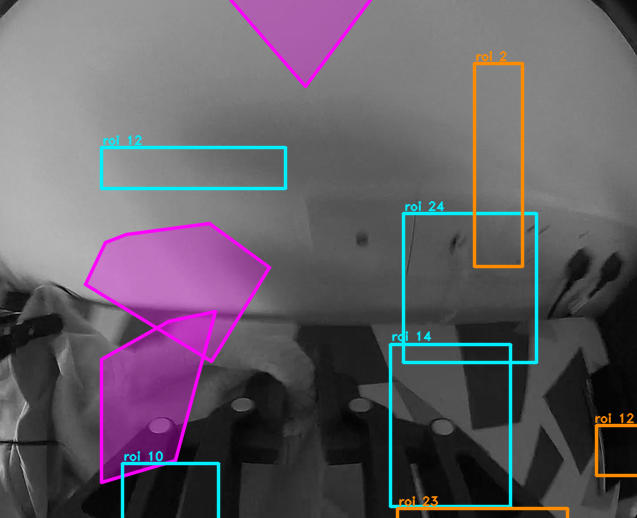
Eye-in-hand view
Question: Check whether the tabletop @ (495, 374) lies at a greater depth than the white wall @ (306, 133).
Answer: Yes

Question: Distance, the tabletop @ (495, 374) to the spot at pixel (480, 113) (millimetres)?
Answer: 226 millimeters

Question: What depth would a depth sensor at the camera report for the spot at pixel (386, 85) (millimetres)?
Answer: 121 millimeters

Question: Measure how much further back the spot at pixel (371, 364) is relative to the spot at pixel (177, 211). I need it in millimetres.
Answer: 42 millimeters

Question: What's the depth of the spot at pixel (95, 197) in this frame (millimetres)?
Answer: 180 millimeters

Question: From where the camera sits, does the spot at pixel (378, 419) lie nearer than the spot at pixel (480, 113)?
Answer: Yes

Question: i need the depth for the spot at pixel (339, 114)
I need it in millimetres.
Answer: 136 millimeters

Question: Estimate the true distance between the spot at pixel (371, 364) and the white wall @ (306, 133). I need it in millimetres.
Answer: 202 millimeters

